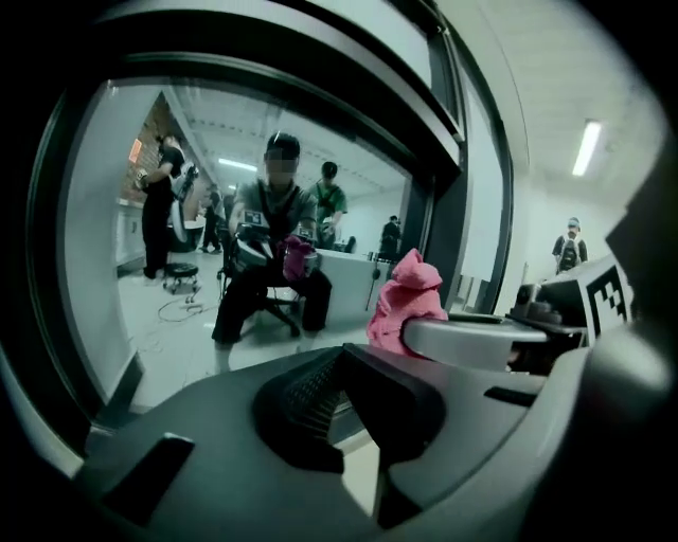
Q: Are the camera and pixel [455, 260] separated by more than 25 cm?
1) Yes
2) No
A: 1
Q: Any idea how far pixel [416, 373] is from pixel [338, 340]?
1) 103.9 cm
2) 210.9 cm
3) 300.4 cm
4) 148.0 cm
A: 1
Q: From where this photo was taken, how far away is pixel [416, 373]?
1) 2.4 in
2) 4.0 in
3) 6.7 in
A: 1
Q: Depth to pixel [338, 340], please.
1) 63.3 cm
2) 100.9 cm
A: 2
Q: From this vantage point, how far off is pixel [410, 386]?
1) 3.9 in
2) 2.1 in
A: 2
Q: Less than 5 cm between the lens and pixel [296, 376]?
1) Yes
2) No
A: 2
